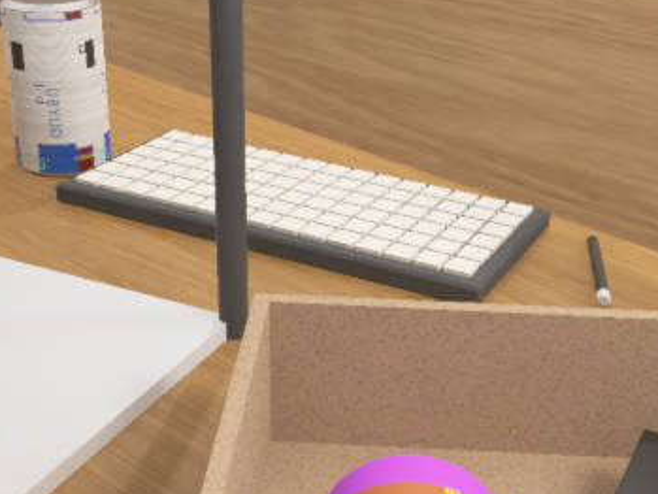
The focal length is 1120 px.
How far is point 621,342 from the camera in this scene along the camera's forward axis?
47.4 cm

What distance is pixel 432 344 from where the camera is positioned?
0.48 metres

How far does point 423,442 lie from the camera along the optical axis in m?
0.50

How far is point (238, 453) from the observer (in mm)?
393

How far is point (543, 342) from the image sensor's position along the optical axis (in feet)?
1.56

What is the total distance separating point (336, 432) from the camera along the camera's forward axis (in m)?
0.50

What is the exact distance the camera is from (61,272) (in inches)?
26.16

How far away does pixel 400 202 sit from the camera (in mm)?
729

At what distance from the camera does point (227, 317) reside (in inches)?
23.24
